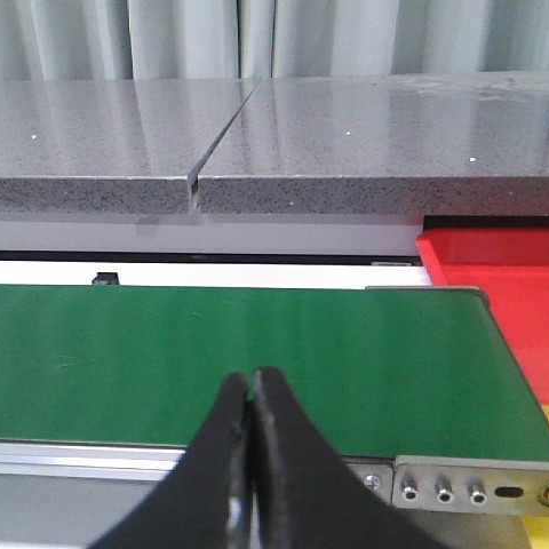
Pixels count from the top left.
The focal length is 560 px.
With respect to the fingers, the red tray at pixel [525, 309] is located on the right.
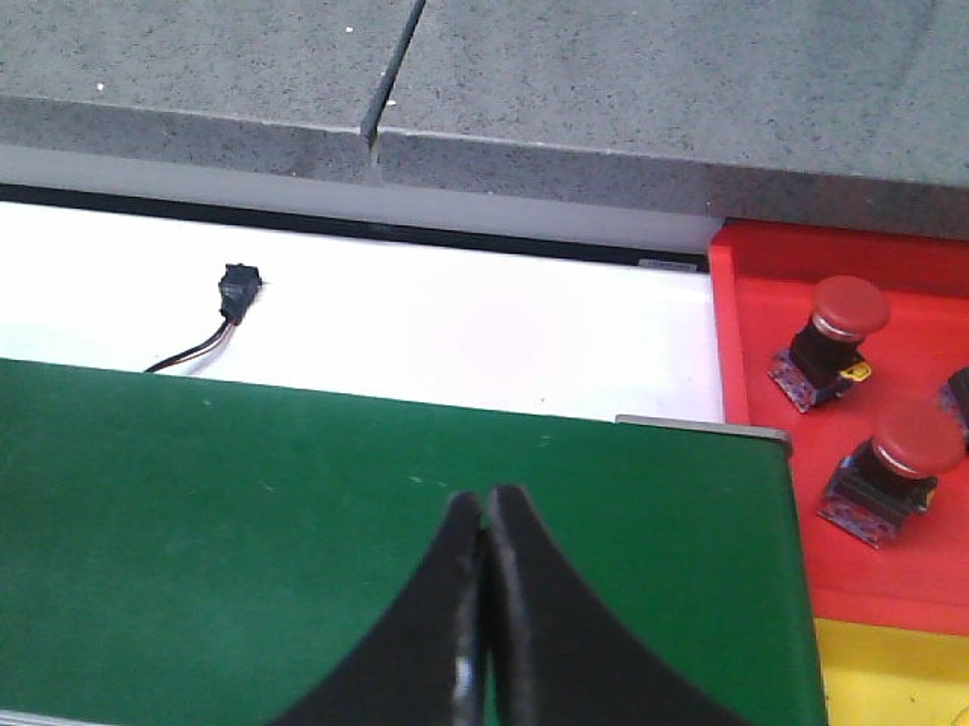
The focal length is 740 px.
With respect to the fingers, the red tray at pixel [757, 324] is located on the right.
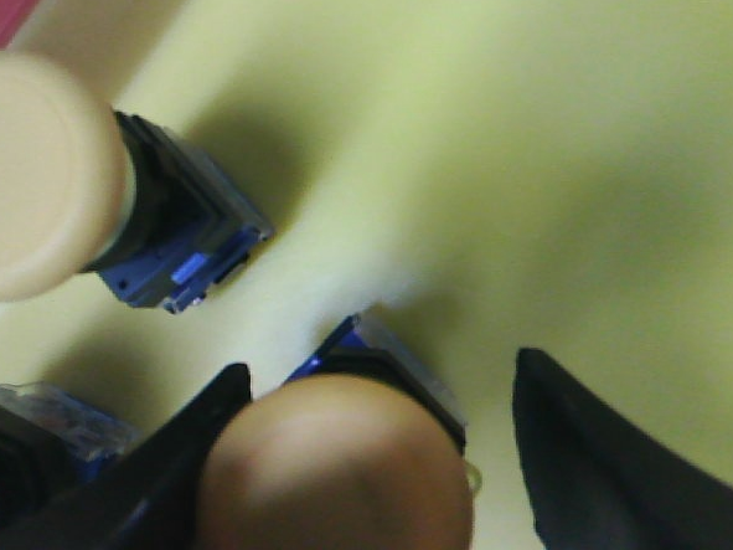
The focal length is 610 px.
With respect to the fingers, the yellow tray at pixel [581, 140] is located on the right.
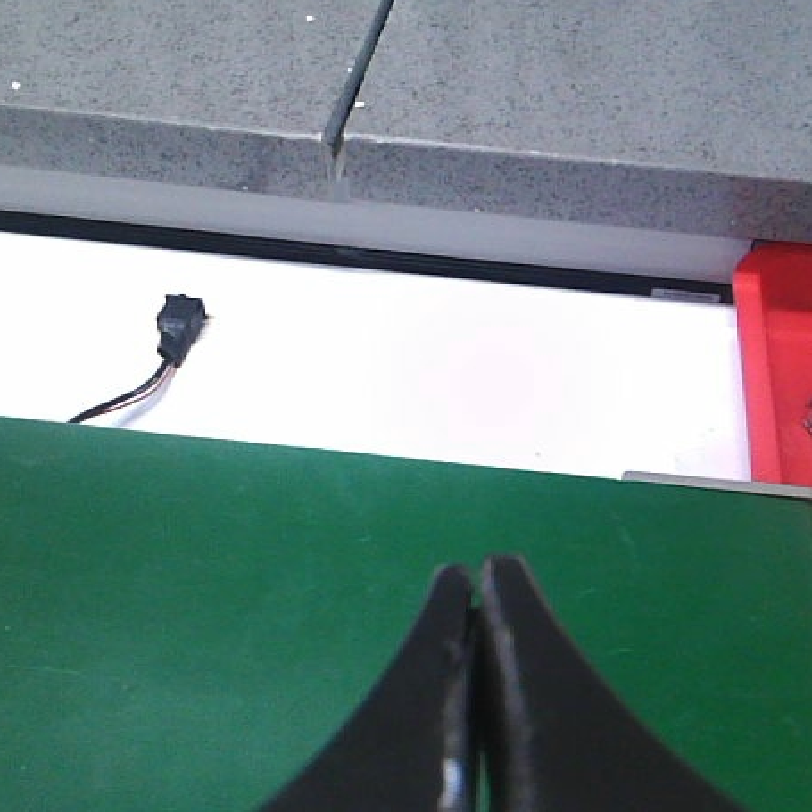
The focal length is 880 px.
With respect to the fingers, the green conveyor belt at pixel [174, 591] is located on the left.
